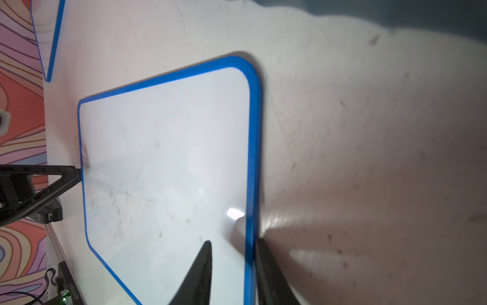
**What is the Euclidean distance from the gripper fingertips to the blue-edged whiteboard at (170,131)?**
9.5 centimetres

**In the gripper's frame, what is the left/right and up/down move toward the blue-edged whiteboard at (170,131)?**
left 5.4 centimetres; up 4.0 centimetres

